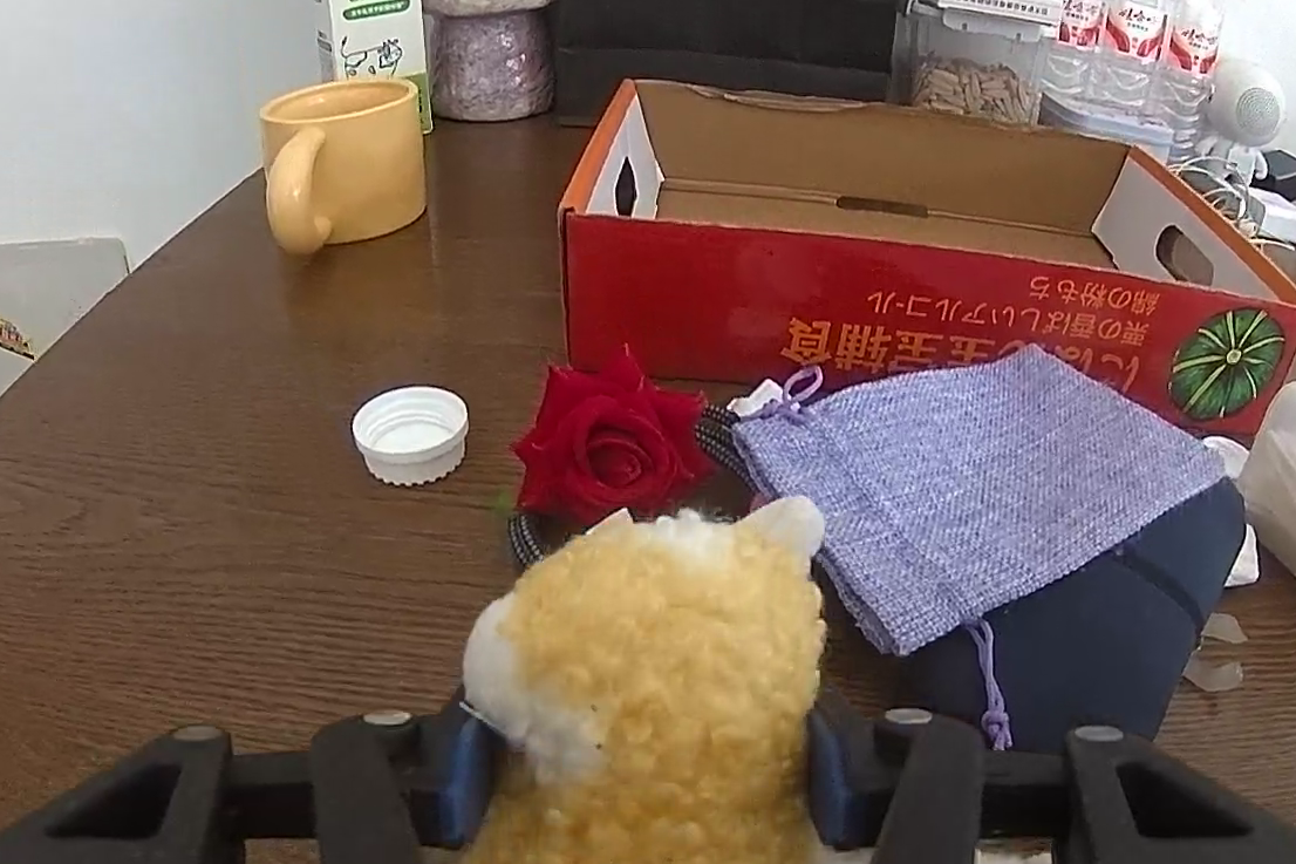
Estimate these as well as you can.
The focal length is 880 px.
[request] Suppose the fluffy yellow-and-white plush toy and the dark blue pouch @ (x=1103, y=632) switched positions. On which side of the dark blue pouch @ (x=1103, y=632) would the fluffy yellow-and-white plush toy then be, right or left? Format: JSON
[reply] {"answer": "right"}
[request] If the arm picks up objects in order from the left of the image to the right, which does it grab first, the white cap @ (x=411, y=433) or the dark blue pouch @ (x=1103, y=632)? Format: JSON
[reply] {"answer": "the white cap"}
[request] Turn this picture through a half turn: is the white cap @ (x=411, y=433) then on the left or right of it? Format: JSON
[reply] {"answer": "right"}
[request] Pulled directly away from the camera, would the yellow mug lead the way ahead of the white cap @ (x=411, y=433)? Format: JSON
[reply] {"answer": "yes"}
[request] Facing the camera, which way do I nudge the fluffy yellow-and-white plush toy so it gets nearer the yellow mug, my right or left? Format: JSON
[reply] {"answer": "right"}
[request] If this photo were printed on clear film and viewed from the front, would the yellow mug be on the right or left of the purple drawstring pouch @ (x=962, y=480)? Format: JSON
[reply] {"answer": "left"}
